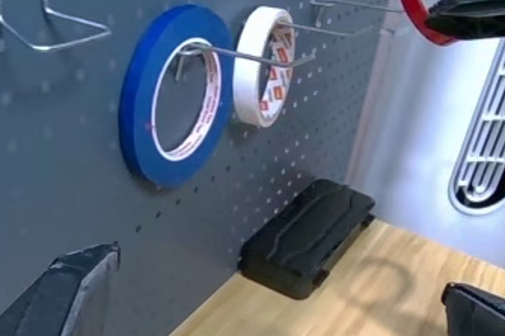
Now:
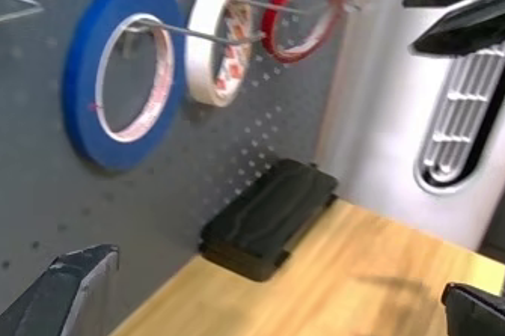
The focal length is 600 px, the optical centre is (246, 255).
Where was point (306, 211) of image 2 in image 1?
[344, 230]
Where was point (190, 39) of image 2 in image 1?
[238, 62]
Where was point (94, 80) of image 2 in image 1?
[150, 101]
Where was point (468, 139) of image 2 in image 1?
[501, 159]
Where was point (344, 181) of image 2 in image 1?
[379, 201]
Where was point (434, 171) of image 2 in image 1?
[468, 191]
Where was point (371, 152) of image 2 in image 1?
[405, 173]
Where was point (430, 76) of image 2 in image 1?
[464, 97]
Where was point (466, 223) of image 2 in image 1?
[500, 243]
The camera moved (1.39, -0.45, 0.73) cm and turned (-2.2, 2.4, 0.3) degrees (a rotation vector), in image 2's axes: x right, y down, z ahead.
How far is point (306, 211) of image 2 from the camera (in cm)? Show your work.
Same point in image 1: (344, 230)
Lens distortion: small
With the camera's turn undone = (344, 230) rotated by (2.2, -2.4, -0.3) degrees = (318, 207)
Disparity in x = 318 - 306 = 12 px
Pixels from centre = 318 - 246 = 72 px
Depth = (focal length * move right - pixels from centre * move ahead) / disparity = (600 * 1.39 - 72 * 0.73) / 12 = (834 - 52.56) / 12 = 781.44 / 12 = 65.1 cm
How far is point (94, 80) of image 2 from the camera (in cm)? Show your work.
Same point in image 1: (150, 101)
Lens distortion: small
With the camera's turn undone = (150, 101) rotated by (2.2, -2.4, -0.3) degrees = (122, 75)
Disparity in x = 122 - 94 = 28 px
Pixels from centre = 122 - 246 = -124 px
Depth = (focal length * move right - pixels from centre * move ahead) / disparity = (600 * 1.39 - (-124) * 0.73) / 28 = (834 - (-90.52)) / 28 = 924.52 / 28 = 33.0 cm
